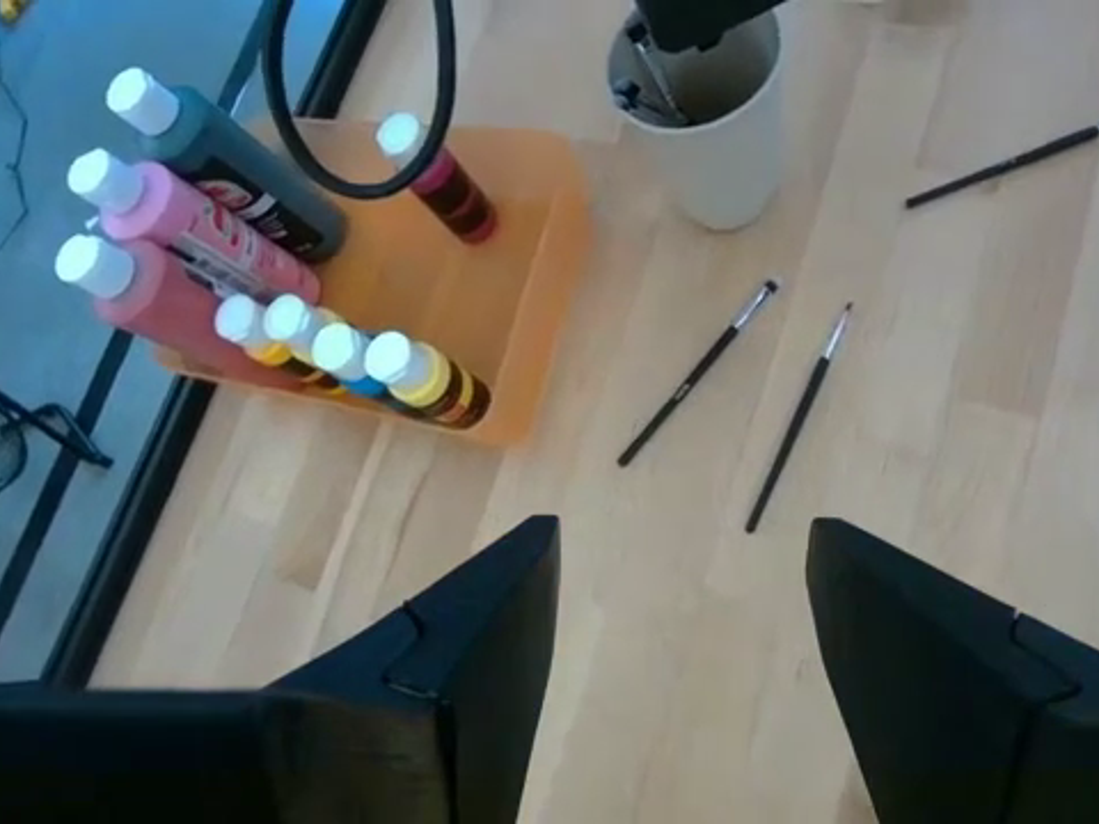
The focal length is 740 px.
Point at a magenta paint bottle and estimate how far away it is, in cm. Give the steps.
Pixel: (156, 209)
Opposite edges: (71, 167), (316, 295)
Span in pixels = √((316 − 71)² + (295 − 167)²) = 276 px
Actual span ≈ 15.9 cm
Depth = focal length × actual span ÷ span in pixels = 740 × 15.9 ÷ 276 = 42.6 cm
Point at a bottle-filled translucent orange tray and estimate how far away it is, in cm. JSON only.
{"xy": [477, 298], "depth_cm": 49.4}
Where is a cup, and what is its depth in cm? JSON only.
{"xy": [715, 156], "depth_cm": 36.3}
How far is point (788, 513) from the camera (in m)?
0.400
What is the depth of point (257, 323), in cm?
41.7
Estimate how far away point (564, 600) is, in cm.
42.3
